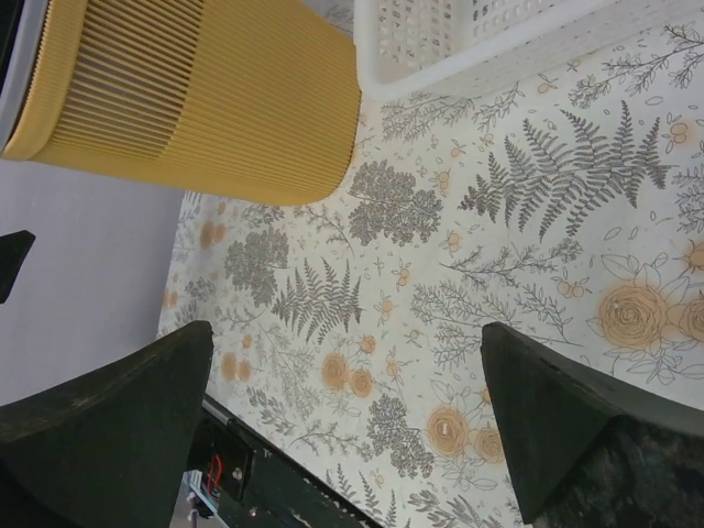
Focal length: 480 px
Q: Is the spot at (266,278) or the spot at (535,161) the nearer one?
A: The closer one is the spot at (535,161).
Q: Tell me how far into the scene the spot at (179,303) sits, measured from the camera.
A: I'd say 788 mm.
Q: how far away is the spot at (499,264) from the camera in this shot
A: The depth is 384 mm.
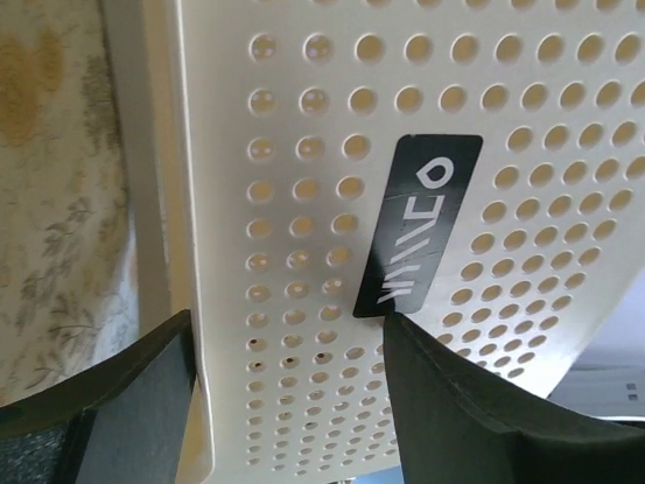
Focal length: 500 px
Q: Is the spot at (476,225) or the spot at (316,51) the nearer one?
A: The closer one is the spot at (316,51).
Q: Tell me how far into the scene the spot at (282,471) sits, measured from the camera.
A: I'd say 200 mm.
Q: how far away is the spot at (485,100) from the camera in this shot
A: The depth is 118 mm.
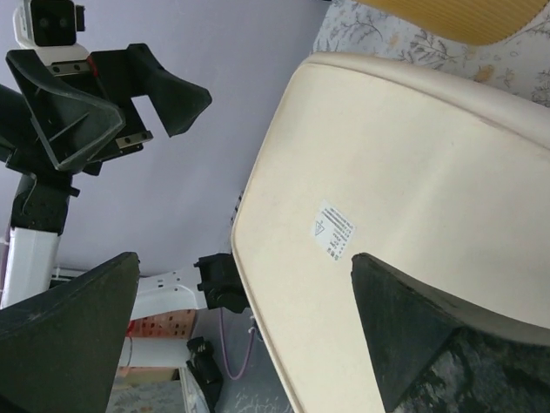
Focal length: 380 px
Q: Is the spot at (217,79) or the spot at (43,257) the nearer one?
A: The closer one is the spot at (43,257).
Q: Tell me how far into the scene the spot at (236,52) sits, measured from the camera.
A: I'd say 753 mm.
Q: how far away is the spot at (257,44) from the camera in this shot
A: The depth is 760 mm.
